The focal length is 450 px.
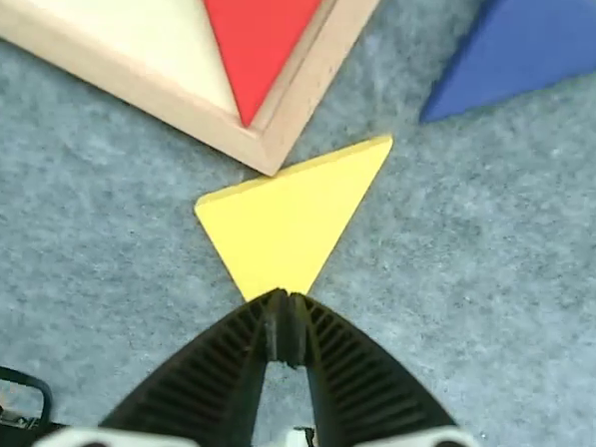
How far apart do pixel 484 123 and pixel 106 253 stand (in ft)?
0.462

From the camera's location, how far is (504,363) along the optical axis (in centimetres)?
19.1

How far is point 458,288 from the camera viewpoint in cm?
17.2

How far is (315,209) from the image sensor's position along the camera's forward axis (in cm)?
15.0

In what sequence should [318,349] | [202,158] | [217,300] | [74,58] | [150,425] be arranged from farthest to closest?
[217,300]
[202,158]
[74,58]
[318,349]
[150,425]

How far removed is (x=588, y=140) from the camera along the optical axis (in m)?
0.139

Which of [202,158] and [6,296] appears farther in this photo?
[6,296]

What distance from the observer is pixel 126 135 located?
0.147m

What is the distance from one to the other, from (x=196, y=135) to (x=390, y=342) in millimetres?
116

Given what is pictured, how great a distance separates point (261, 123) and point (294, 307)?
57 mm

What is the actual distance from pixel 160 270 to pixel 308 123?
0.082 meters

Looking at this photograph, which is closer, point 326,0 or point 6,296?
point 326,0

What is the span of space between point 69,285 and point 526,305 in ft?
0.590

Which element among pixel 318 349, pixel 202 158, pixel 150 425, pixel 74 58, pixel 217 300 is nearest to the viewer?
pixel 150 425

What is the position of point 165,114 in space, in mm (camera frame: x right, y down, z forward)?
(-39, -32, 134)

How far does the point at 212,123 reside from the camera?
5.30 inches

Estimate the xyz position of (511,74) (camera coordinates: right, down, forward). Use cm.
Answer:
(5.9, -4.1, 12.1)

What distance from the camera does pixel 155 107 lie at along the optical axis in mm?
133

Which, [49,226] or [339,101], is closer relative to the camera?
[339,101]

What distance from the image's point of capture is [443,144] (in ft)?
0.467

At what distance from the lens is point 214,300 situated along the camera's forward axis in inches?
7.16

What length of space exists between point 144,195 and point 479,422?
18.0 cm

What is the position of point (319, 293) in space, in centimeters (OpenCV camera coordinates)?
(0.9, 2.8, 17.7)
